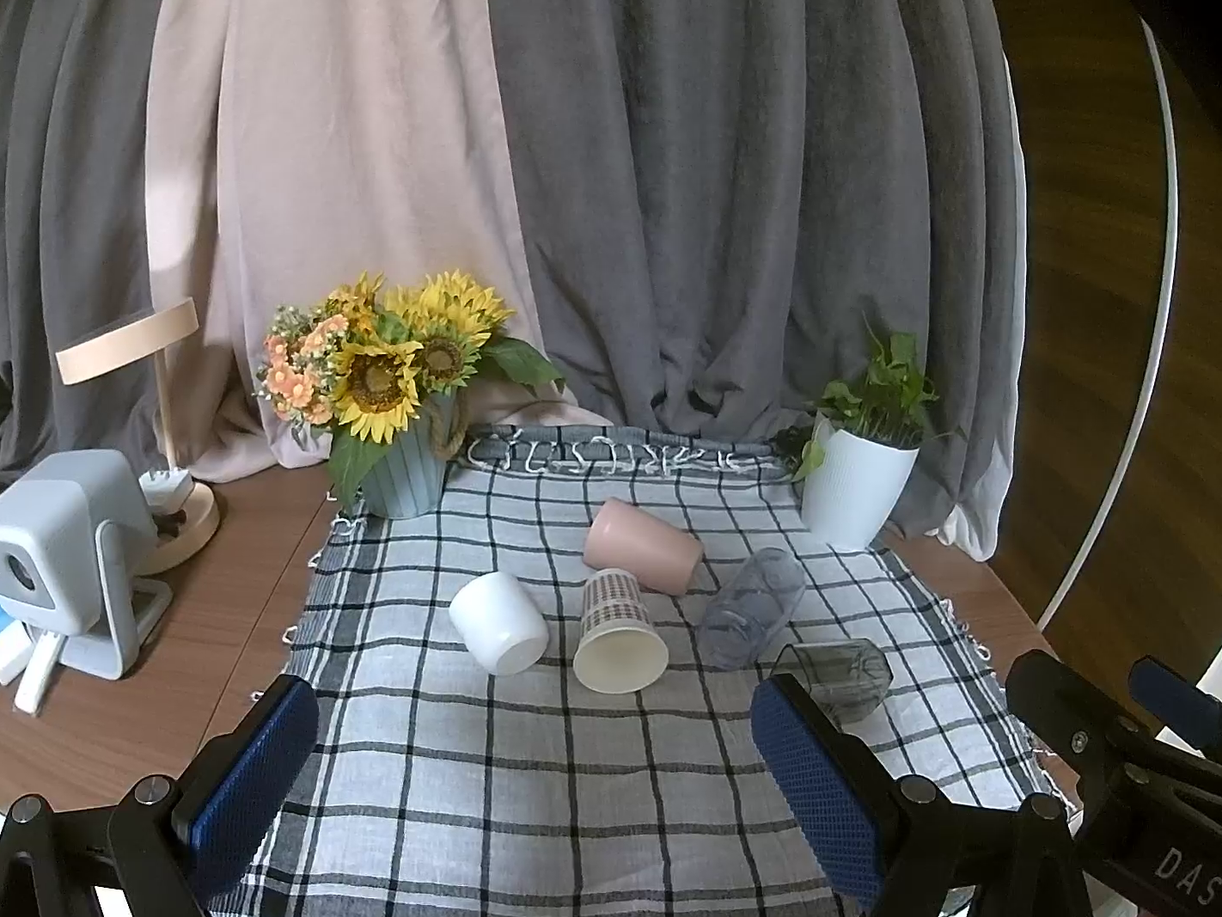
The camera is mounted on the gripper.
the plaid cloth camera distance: 305 millimetres.
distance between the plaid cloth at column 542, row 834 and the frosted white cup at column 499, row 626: 159 millimetres.
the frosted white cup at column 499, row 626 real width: 60 millimetres.
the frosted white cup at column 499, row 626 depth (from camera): 395 millimetres.
